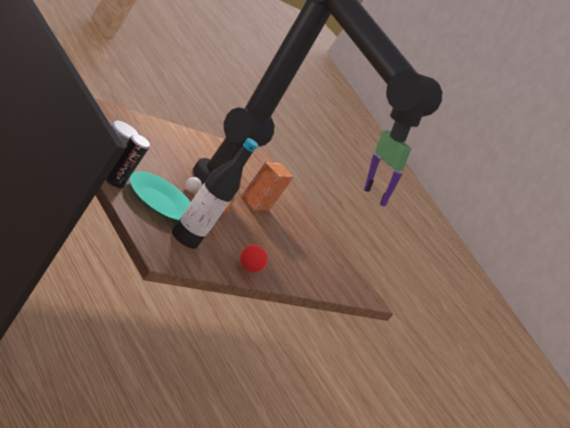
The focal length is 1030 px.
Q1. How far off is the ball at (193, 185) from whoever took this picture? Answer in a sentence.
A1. That's 2.72 m.

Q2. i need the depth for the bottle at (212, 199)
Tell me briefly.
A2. Looks like 2.43 m.

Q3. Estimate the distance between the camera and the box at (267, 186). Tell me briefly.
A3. 2.88 m from the camera.

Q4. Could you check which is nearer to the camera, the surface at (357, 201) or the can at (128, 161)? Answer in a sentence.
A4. Pretty sure it's the can at (128, 161).

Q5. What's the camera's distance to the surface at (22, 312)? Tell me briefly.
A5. Around 3.01 m.

